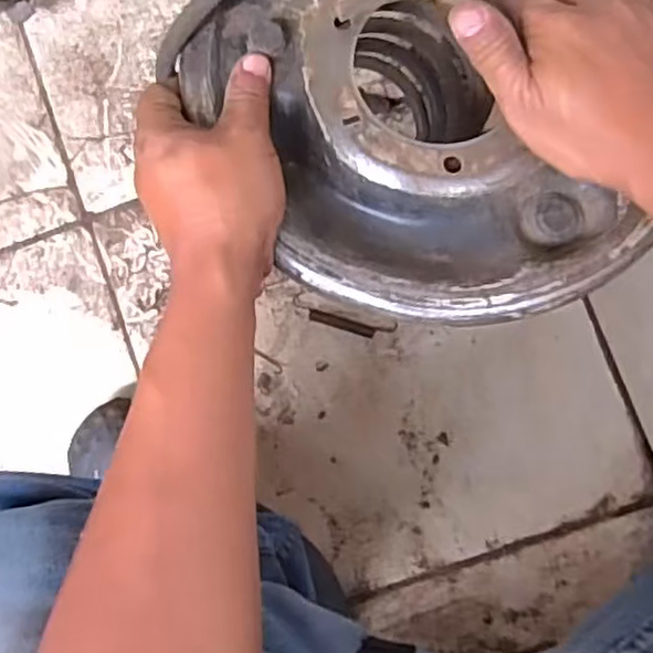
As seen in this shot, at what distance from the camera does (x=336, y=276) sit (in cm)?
36.9

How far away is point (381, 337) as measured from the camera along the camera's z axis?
2.253 feet

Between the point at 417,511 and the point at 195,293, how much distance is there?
1.425 feet

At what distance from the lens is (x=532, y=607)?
70.2 centimetres

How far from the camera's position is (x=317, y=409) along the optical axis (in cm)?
68.9

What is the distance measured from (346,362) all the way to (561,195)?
1.067 feet

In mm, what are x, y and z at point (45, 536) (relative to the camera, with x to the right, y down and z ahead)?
(-120, 86, 313)

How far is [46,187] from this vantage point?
2.222 feet

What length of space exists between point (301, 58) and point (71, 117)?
1.235ft

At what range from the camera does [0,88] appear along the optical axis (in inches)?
26.32

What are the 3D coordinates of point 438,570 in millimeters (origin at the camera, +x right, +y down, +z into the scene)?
(90, 205, 698)

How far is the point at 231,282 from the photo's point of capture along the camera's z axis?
1.063ft

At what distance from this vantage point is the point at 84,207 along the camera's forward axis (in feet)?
2.229

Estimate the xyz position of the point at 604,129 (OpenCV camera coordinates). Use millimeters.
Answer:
(119, -88, 329)

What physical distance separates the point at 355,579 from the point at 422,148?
440 mm

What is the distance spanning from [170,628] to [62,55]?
578 millimetres

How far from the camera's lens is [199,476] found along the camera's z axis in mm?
293
